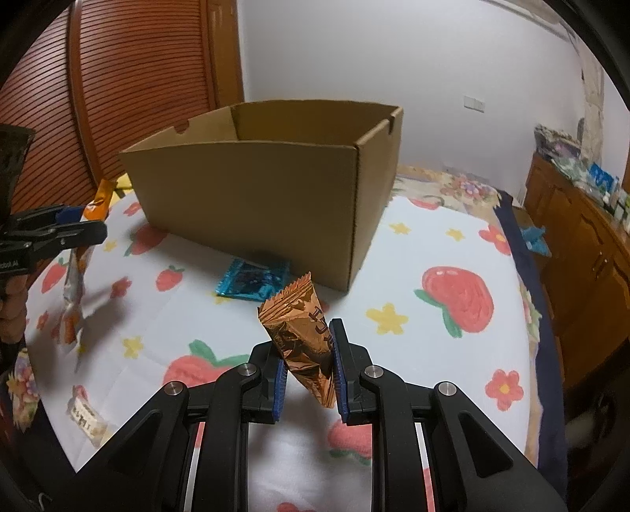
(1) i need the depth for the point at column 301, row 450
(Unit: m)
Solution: 0.113 m
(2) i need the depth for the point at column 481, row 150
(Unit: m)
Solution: 1.387 m
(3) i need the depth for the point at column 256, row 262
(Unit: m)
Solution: 0.231 m
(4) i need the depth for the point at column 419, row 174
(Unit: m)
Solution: 1.042 m
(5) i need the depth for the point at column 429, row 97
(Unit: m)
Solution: 1.316 m
